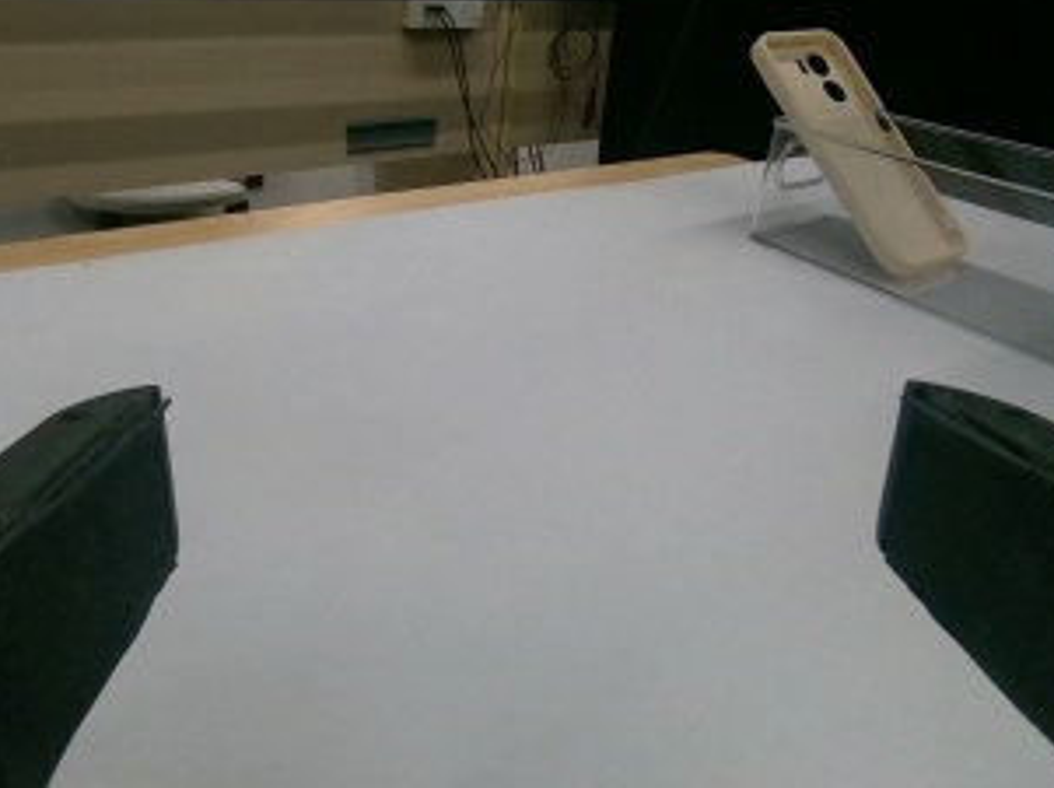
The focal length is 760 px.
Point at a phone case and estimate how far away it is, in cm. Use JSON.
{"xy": [807, 68], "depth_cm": 48.1}
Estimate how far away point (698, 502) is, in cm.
25.2
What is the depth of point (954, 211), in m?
0.42
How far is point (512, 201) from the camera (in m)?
0.52
